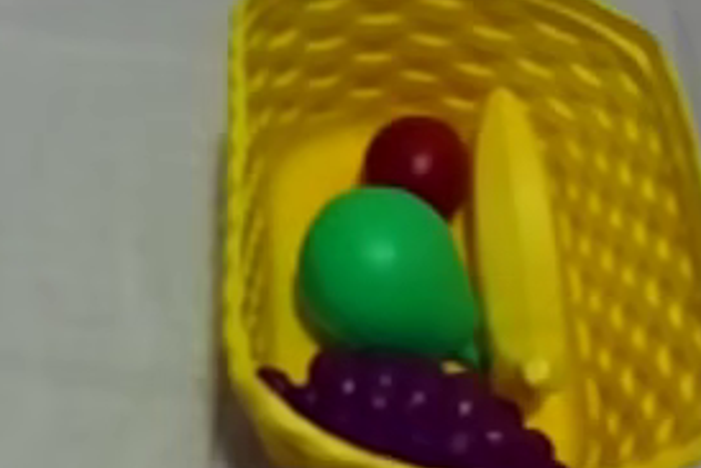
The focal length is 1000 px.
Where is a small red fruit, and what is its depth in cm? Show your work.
Position in the image: (415, 157)
Edges: (375, 139), (466, 179)
Span in the image = sqrt((466 - 375)**2 + (179 - 139)**2) = 99 px
Actual span ~ 4.2 cm
Distance = focal length * actual span / span in the image = 1000 * 4.2 / 99 = 42.4 cm
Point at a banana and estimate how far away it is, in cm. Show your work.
Position in the image: (515, 257)
Edges: (473, 252), (554, 243)
Span in the image = sqrt((554 - 473)**2 + (252 - 243)**2) = 81 px
Actual span ~ 3.4 cm
Distance = focal length * actual span / span in the image = 1000 * 3.4 / 81 = 42.0 cm
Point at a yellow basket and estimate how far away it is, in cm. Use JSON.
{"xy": [385, 34], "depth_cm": 40.9}
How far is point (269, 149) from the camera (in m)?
0.410
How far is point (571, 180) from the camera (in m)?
0.435
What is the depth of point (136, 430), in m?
0.382
